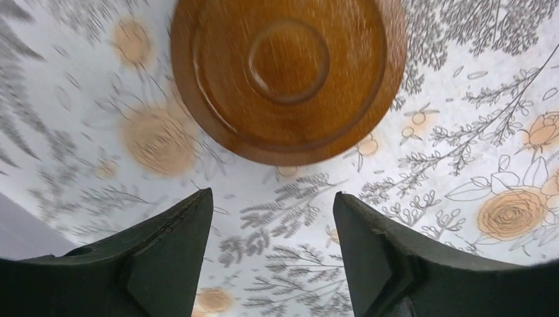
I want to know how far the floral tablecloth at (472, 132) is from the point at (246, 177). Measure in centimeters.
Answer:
about 13.0 cm
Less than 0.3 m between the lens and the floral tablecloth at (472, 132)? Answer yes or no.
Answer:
yes
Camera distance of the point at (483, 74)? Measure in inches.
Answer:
about 5.9 in
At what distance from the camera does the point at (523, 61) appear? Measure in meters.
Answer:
about 0.146 m
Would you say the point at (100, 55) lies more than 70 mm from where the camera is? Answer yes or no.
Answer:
yes
